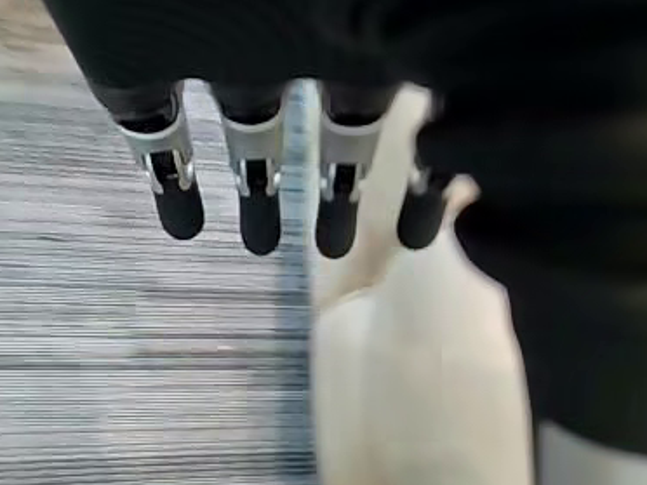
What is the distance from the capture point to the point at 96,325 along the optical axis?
0.590 m

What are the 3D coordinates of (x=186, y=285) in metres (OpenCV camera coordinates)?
(-0.156, 0.051, 0.625)

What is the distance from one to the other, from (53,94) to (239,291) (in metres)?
0.327

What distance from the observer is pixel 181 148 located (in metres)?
0.156

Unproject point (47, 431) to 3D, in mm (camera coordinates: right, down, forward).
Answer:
(-279, 192, 537)

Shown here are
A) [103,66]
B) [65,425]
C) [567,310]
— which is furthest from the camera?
[65,425]

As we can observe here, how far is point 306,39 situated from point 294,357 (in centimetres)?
55.5

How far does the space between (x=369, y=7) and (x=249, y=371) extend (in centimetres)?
56.7

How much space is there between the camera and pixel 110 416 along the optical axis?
1.816 ft

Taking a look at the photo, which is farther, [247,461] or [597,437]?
[247,461]

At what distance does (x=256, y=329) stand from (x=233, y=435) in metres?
0.122

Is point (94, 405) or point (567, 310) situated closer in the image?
point (567, 310)

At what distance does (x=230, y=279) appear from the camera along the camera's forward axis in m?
0.638

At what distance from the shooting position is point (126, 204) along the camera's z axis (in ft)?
2.146

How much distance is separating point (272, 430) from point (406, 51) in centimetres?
56.5

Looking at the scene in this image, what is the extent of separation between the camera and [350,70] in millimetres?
97

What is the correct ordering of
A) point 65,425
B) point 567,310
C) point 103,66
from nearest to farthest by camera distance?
point 567,310
point 103,66
point 65,425

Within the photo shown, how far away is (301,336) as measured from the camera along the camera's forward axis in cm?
62.8

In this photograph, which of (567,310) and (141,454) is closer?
(567,310)

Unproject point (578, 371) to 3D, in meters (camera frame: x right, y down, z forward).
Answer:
(0.030, 0.015, 0.061)

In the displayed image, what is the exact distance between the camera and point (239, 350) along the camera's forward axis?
0.606m

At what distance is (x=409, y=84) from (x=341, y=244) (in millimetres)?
133

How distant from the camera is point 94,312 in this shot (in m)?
0.596
